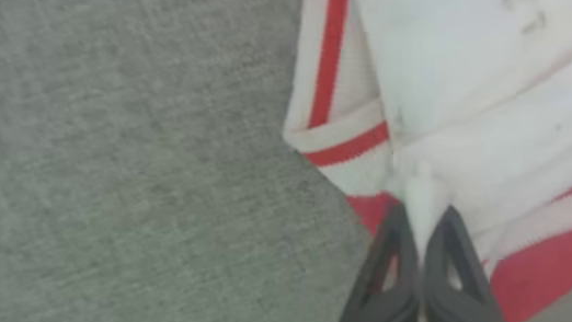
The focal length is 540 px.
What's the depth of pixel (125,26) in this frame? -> Around 11.9 centimeters.
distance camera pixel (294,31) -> About 11.8 centimeters from the camera.
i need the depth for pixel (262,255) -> The depth is 12.9 centimeters.
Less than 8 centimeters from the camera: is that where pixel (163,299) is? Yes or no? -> No.
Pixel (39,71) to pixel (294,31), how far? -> Looks like 4.9 centimeters.
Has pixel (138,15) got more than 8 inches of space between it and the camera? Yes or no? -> No.
